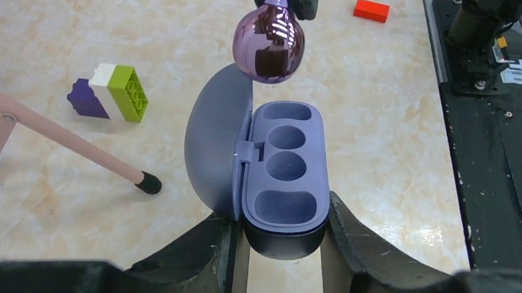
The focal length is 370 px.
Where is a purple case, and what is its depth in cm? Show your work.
Location: (256, 161)
Endpoints: (187, 126), (329, 203)
Apparent span = √((329 − 187)² + (203 − 126)²) = 162 px
True span ≈ 4.7 cm
Distance from the camera = focal length × true span / apparent span = 370 × 4.7 / 162 = 10.7 cm
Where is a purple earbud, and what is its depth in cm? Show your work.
Location: (269, 38)
Endpoints: (249, 12), (302, 56)
Apparent span = √((302 − 249)² + (56 − 12)²) = 69 px
True span ≈ 1.6 cm
Distance from the camera = focal length × true span / apparent span = 370 × 1.6 / 69 = 8.6 cm
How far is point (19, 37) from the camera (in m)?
0.503
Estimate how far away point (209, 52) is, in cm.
50.5
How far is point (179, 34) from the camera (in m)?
0.520
